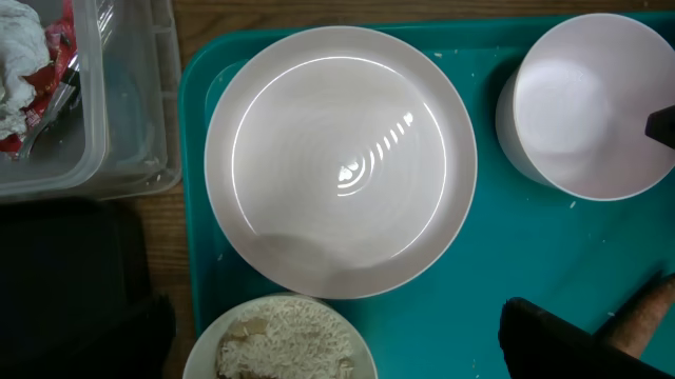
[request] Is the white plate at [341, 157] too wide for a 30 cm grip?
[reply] no
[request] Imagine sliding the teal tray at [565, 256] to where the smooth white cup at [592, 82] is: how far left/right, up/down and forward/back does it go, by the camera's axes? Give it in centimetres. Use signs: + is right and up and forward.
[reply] 1.3, 13.2, -1.0
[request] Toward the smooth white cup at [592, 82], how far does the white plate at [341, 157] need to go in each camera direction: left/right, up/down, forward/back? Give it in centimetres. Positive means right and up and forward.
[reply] 18.8, 5.7, 0.3
